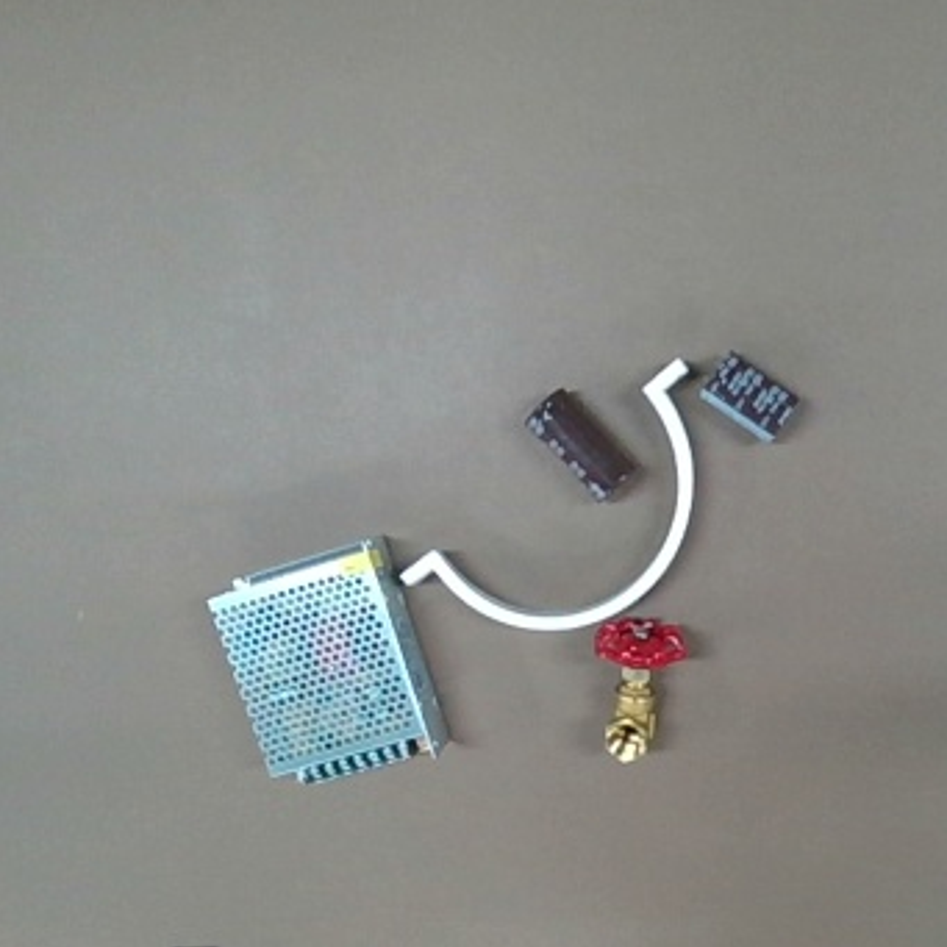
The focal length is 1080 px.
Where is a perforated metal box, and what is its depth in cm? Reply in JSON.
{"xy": [317, 634], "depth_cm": 60.3}
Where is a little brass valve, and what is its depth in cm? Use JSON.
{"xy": [634, 642], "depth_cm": 59.1}
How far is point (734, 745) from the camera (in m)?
0.631
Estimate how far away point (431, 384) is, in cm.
61.1
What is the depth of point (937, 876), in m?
0.633
